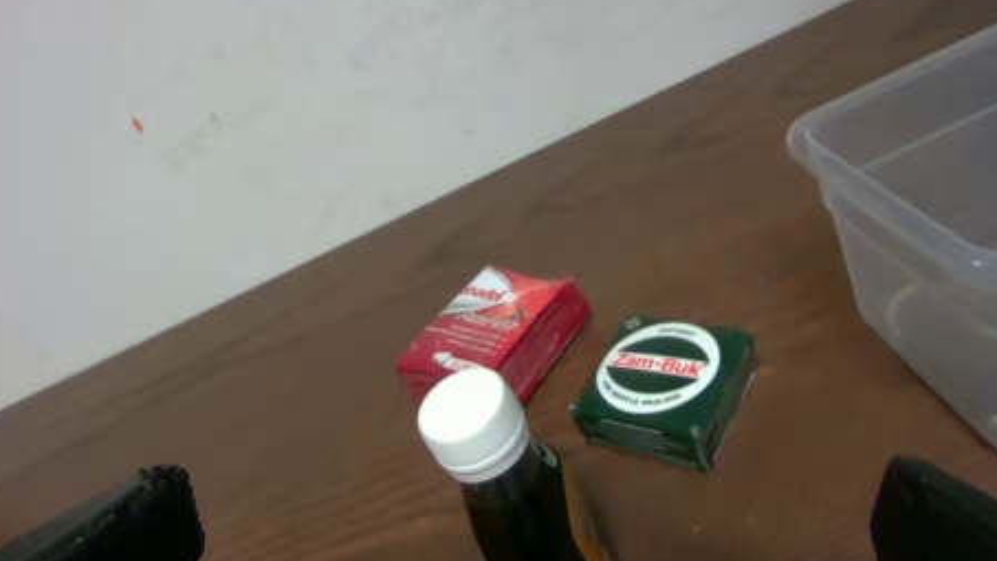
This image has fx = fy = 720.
How far from the camera would you say the bottle is (centimetres)? Roughly is fine. Format: JSON
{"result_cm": 22}
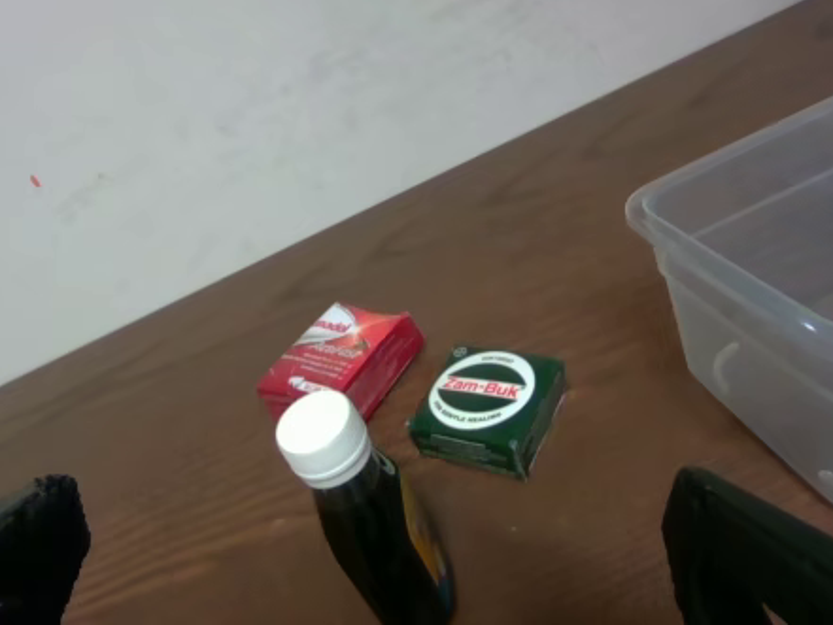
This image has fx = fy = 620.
How far from the camera would you say the bottle is (centimetres)? Roughly is fine. Format: JSON
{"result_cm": 22}
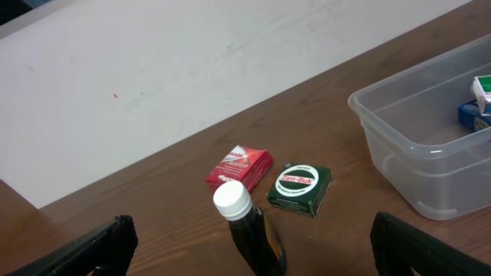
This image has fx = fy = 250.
How far from the camera would you say the blue packet is (centimetres)? Roughly is fine. Format: JSON
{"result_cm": 28}
